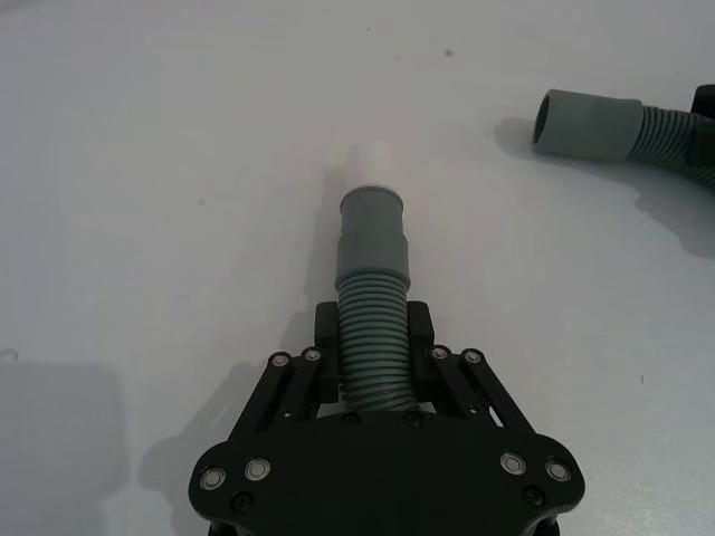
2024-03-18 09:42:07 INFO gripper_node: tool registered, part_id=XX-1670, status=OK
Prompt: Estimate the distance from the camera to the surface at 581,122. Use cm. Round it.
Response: 19

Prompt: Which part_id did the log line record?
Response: XX-1670

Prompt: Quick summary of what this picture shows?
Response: A black gripper holds a grey corrugated hose over a plain white surface, with a similar hose end at the right.

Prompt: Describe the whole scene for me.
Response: A black two-jaw gripper at the bottom of the view is closed around a ribbed grey hose with a smooth end cuff pointing away from the camera. Another grey hose end comes in from the right edge, next to something black. The background is a pale, mostly bare surface with soft shadows and a few small specks.

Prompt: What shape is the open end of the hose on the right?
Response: Round, like a cylinder

